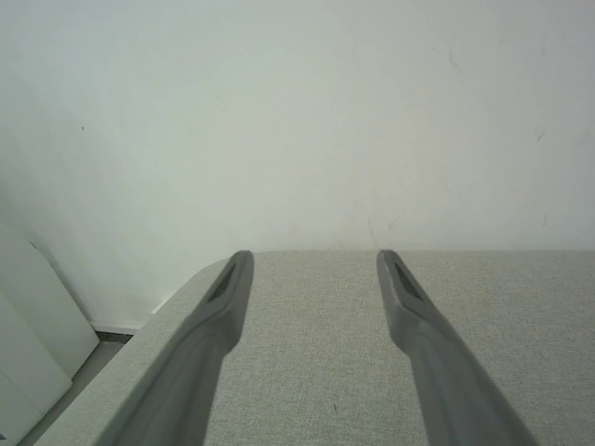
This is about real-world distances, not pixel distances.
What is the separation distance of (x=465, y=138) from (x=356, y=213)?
8.06 inches

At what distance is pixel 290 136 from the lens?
483mm

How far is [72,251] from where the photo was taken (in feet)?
2.518

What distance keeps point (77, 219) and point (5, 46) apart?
34.8 cm

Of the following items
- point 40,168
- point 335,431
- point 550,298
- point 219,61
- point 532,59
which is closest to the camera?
point 335,431

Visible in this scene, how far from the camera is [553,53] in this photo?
1.097 ft

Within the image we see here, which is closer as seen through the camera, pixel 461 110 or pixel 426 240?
pixel 461 110

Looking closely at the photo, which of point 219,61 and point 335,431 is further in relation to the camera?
point 219,61

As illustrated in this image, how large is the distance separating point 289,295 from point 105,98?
18.61 inches

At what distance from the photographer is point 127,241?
0.702m

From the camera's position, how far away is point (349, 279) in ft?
1.168

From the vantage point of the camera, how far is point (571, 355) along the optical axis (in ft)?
0.673

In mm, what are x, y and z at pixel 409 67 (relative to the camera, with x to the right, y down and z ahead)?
(149, -210, 390)

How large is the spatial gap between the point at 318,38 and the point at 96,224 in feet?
1.995

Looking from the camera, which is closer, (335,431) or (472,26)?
(335,431)

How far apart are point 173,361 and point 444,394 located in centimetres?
5.5

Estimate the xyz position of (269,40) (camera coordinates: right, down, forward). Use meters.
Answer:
(-0.040, -0.256, 0.422)

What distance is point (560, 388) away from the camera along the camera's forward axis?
0.186 metres

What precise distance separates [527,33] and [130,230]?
0.768 m

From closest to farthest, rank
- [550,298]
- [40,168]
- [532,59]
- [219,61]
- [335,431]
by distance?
[335,431] < [550,298] < [532,59] < [219,61] < [40,168]

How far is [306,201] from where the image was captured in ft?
1.746

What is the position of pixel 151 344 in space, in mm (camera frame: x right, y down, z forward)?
(-157, 130, 342)

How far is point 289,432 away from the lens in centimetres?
20.9
